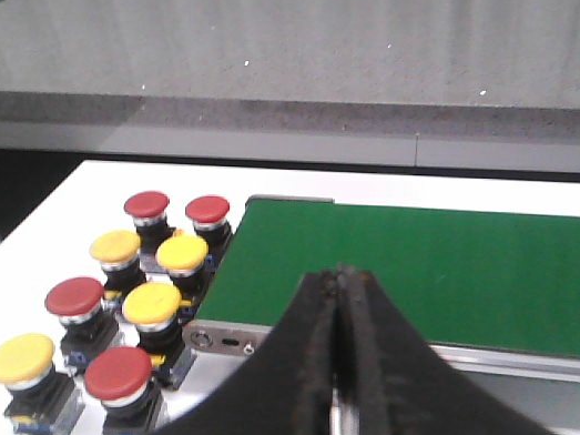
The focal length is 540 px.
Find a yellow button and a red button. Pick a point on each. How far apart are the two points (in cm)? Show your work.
Yellow button: at (23, 356), depth ~ 33.8 cm
Red button: at (72, 296), depth ~ 38.1 cm
Gap in the image plane ~ 3.0 cm
Depth gap = 38.1 - 33.8 = 4.3 cm
Straight-line distance = sqrt(gap in the image plane**2 + depth gap**2) = sqrt(3.0**2 + 4.3**2) = 5.2 cm
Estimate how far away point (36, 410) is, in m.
0.344
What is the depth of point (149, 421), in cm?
34.2
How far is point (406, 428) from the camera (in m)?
0.062
